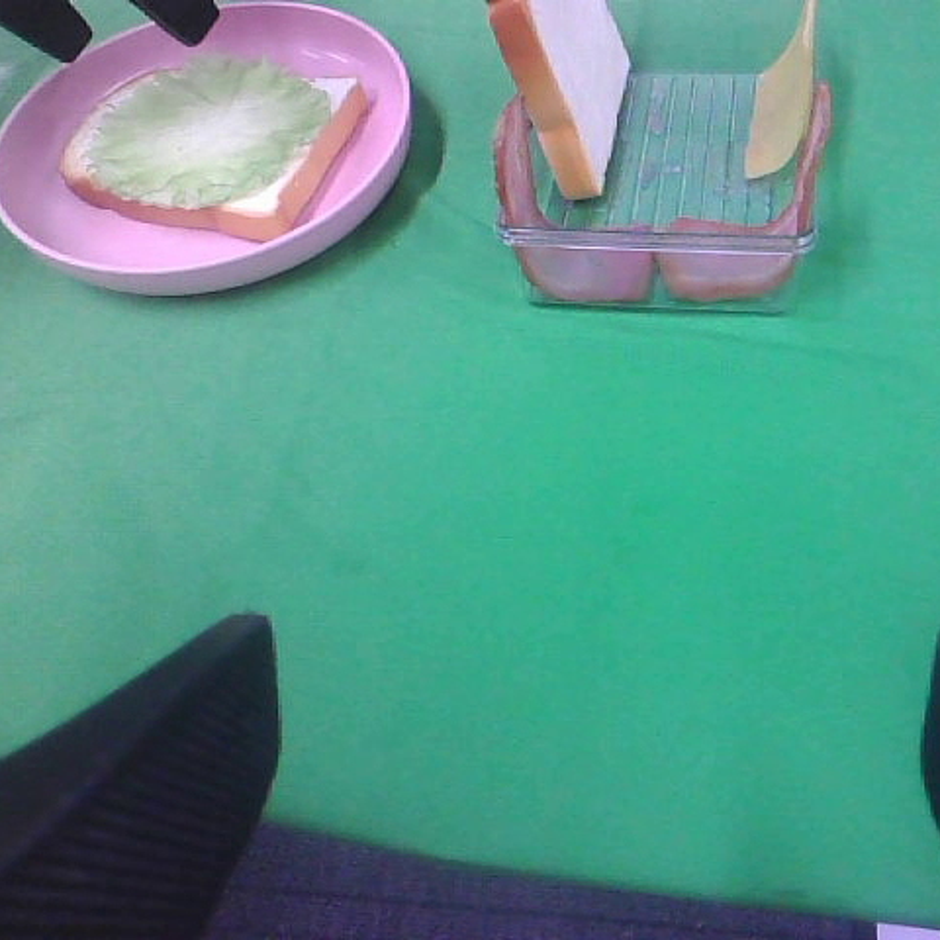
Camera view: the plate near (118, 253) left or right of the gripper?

left

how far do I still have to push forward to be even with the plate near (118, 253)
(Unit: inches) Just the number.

14.8

